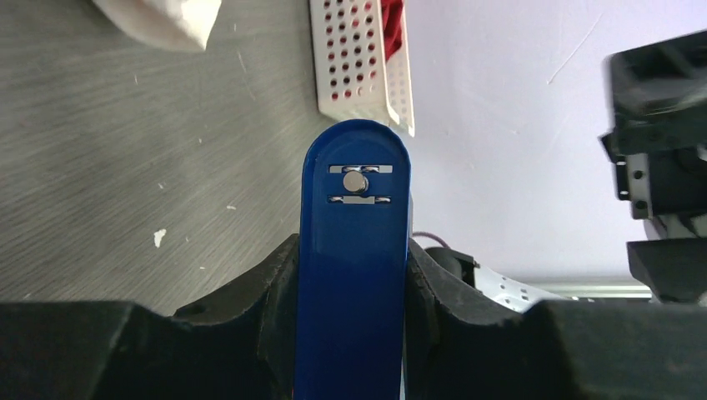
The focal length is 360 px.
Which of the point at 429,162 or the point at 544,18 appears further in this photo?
the point at 429,162

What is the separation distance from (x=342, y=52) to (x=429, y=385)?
1.260ft

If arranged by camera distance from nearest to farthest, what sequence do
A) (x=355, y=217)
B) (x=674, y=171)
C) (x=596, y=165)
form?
(x=355, y=217)
(x=674, y=171)
(x=596, y=165)

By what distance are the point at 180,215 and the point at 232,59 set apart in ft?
0.42

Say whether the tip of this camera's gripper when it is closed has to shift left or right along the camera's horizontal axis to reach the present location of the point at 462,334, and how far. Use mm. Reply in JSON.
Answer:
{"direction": "right", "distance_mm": 19}

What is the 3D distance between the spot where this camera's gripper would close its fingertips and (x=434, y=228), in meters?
0.65

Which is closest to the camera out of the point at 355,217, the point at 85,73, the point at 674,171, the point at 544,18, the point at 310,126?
the point at 355,217

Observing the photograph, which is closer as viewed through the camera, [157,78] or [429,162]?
[157,78]

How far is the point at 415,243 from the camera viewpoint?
0.13 metres

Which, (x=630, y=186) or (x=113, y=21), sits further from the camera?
(x=630, y=186)

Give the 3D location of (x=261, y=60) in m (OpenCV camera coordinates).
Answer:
(-0.078, -0.120, 0.304)

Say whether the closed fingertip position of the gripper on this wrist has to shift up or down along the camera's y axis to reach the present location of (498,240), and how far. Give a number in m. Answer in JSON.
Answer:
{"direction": "down", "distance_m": 0.062}

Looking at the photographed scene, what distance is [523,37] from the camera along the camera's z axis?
22.41 inches

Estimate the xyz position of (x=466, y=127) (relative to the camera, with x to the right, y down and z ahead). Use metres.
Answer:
(0.207, -0.137, 0.656)

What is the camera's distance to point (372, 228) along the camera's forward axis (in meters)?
0.12

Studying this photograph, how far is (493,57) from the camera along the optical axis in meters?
0.59

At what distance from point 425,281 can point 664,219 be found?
8.69 inches

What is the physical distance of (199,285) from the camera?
217 millimetres

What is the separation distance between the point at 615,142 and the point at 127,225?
0.28m

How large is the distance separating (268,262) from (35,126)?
0.11 meters

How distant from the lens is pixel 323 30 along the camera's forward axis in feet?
1.33

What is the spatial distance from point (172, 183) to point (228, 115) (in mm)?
75

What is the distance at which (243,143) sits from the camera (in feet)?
0.89

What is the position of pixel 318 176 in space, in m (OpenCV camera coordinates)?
(-0.012, -0.009, 0.119)

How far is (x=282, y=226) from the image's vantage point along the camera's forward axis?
0.32 metres

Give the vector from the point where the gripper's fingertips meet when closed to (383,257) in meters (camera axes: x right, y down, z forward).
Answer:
(0.012, 0.000, -0.035)

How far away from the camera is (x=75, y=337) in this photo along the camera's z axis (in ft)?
0.10
